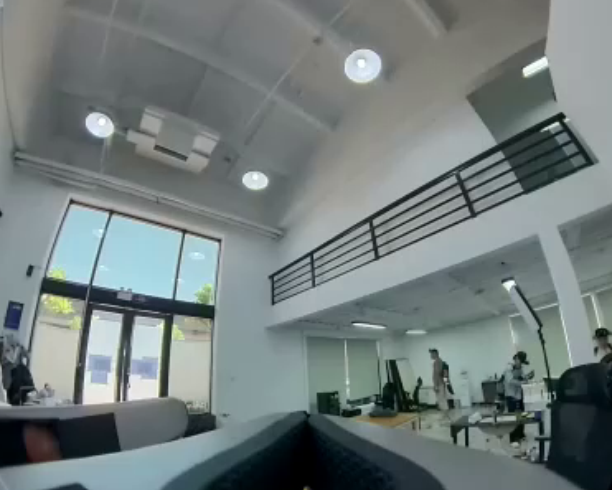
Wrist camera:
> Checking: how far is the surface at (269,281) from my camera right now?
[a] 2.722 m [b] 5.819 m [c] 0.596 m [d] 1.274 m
[b] 5.819 m
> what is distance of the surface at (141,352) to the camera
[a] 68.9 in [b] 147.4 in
[b] 147.4 in
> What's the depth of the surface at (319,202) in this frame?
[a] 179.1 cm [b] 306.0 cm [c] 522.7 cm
[c] 522.7 cm
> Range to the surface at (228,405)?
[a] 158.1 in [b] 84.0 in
[a] 158.1 in
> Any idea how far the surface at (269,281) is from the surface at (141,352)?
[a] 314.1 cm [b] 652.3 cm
[a] 314.1 cm
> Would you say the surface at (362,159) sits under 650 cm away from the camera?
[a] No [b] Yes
[b] Yes
